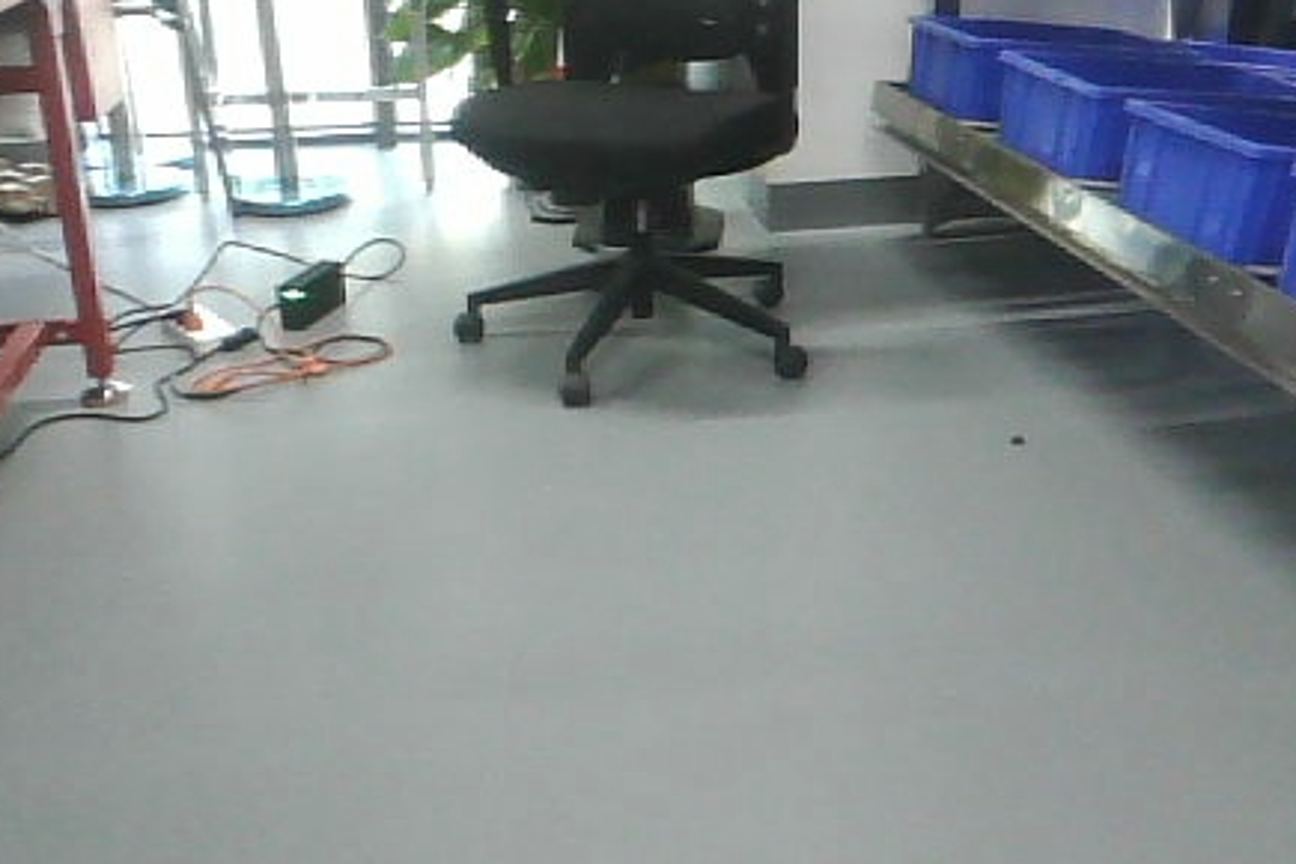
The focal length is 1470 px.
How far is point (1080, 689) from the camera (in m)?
1.684
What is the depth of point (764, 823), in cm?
151.6
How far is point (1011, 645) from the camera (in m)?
1.817
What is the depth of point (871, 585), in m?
1.950
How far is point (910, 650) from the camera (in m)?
1.794
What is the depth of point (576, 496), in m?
2.227
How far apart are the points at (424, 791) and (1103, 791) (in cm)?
71.9
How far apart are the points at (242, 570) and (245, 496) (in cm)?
25.0
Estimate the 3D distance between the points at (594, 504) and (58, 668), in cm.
78.4
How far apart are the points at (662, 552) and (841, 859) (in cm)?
70.1
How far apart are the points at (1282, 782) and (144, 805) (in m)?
1.200
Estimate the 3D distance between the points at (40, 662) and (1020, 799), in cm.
119.5
